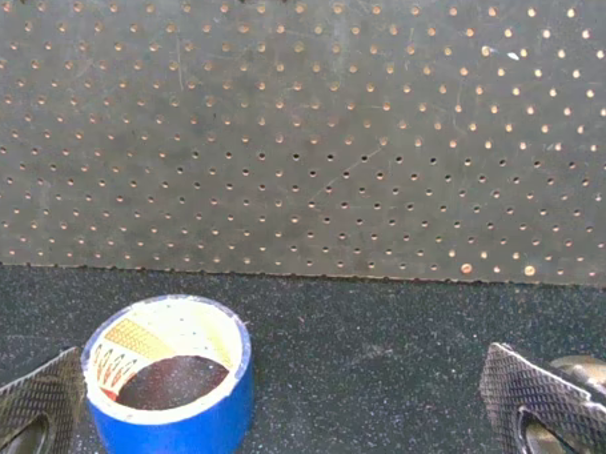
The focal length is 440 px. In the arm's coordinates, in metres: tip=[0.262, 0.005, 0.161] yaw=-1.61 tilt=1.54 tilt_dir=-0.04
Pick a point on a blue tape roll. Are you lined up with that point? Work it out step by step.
Blue tape roll: at (169, 374)
Spot straight below the gripper: below the picture
Error right in the picture ≈ -0.074 m
Error up in the picture ≈ 0.118 m
Picture right, in the arm's axes = (cos(yaw), sin(yaw)) = (cos(-1.61), sin(-1.61)) = (-0.039, -0.999)
Picture up, in the arm's axes = (-sin(yaw), cos(yaw)) = (0.999, -0.039)
Move = error right × picture right + error up × picture up = -0.074 × (-0.039, -0.999) + 0.118 × (0.999, -0.039) = (0.121, 0.069) m
Goal = tip + move = (0.262, 0.005) + (0.121, 0.069) = (0.383, 0.074) m
Distance to move = √(0.121² + 0.069²) = 0.139 m
Lined up (within 0.02 m)? 0.139 ≥ 0.02, so no
